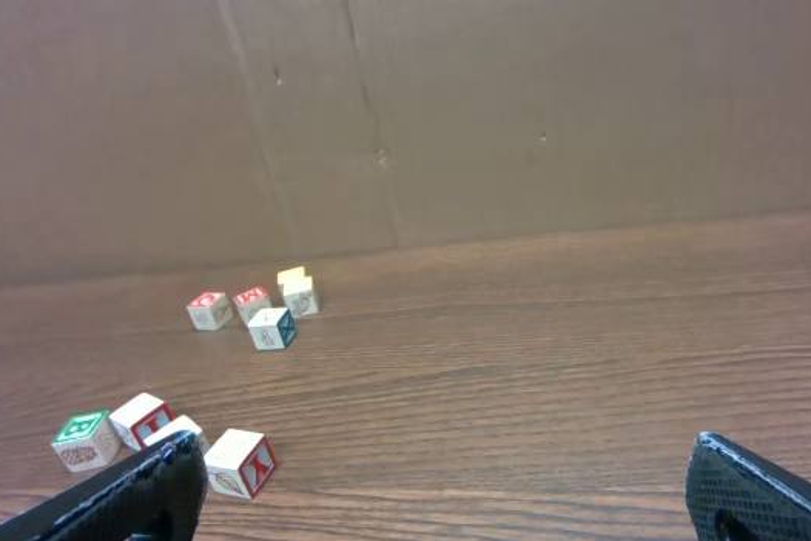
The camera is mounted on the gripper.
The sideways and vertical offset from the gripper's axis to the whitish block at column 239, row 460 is 13.0 cm to the left and 16.7 cm down.
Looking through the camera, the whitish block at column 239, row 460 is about 31.6 cm away.
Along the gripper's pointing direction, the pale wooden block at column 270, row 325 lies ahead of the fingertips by 33.3 cm.
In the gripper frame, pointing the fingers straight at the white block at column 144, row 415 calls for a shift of 22.6 cm to the left and 17.9 cm down.
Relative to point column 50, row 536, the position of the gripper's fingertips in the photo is higher.
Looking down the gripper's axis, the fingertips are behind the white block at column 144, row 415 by 22.2 cm.
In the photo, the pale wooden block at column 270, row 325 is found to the left of the gripper.
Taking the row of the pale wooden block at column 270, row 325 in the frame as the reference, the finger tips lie below it.
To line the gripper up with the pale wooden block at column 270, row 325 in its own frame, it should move 16.3 cm to the left and 16.6 cm down.
